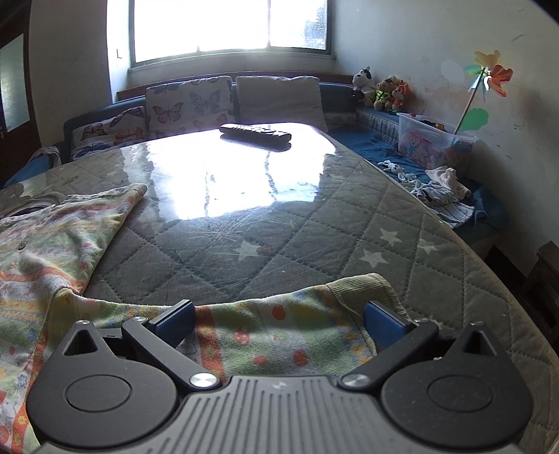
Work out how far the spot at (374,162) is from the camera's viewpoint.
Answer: Roughly 123.2 centimetres.
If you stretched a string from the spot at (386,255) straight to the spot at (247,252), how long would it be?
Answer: About 11.4 centimetres.
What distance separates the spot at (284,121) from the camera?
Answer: Looks like 164.3 centimetres.
